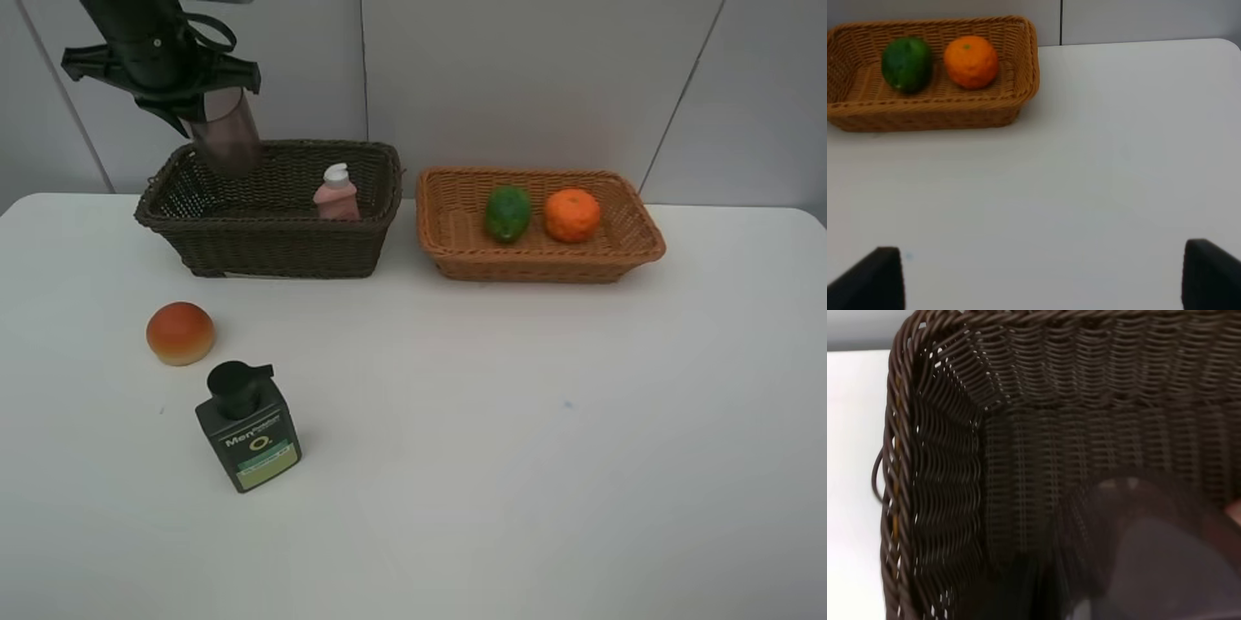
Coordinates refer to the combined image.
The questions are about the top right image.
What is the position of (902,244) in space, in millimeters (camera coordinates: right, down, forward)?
(-137, 93, 435)

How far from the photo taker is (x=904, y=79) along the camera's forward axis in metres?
0.55

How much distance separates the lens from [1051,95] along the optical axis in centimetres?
60.0

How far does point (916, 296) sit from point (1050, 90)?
1.116ft

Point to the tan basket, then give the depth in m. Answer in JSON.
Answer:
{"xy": [925, 114], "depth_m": 0.506}

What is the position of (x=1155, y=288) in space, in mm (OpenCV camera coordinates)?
(113, 125, 392)

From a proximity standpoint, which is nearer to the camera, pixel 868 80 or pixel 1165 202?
pixel 1165 202

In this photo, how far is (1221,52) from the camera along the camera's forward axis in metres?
0.66

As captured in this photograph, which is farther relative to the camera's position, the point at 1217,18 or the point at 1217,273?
the point at 1217,18

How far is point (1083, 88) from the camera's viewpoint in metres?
0.61

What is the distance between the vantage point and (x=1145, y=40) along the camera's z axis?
2.251 ft

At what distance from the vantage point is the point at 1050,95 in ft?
1.97

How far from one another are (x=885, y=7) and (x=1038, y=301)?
1.602ft

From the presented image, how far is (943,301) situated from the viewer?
391 mm

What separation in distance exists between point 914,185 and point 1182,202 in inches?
11.95

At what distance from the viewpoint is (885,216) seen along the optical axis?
0.46 meters

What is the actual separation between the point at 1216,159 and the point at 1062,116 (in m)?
0.20

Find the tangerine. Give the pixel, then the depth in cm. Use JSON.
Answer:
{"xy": [971, 61], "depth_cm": 55.0}

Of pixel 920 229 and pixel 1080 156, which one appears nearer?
pixel 920 229
